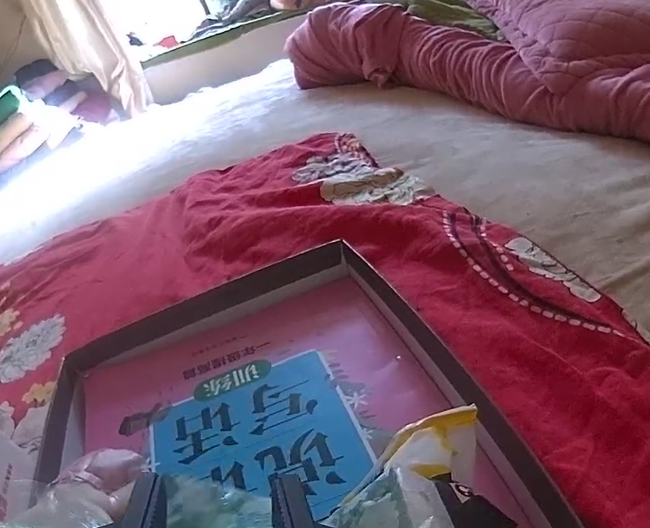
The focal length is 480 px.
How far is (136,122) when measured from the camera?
162.7 cm

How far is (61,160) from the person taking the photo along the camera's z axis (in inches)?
58.46

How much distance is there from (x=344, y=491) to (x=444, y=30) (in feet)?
2.686

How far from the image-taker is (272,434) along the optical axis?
0.240m

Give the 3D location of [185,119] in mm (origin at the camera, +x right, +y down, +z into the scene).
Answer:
(-369, -417, 1273)

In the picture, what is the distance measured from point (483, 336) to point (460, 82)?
0.560 metres

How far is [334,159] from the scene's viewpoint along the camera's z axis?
604 millimetres

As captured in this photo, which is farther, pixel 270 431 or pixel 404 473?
pixel 270 431

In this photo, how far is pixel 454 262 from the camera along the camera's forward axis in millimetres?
327

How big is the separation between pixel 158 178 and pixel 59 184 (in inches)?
20.02

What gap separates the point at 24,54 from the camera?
2210 mm

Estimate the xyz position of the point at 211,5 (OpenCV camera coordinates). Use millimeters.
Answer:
(-714, -1962, 3160)

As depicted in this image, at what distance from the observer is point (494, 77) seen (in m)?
0.631

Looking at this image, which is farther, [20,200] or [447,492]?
[20,200]

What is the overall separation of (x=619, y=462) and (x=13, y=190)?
5.507 feet

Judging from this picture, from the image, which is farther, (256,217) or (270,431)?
(256,217)

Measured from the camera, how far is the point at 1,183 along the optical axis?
1.559m
